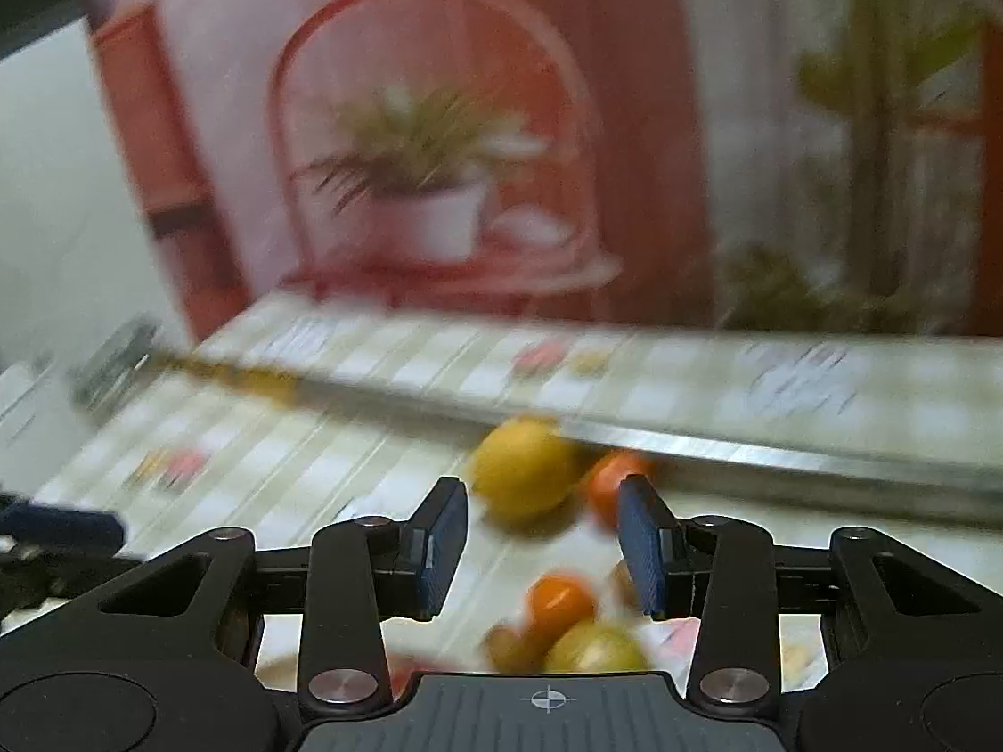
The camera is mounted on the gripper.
How far do you reckon the small orange @ (558, 602) is from the yellow fruit @ (524, 466) (centimetres)? Roughly is fine.
Around 9 cm.
Need the closer of the small orange @ (558, 602) and the yellow fruit @ (524, 466) to the camera.
The small orange.
Can you estimate how wide the yellow fruit @ (524, 466) actually is (centimetres)? Roughly is fine.
Around 6 cm.
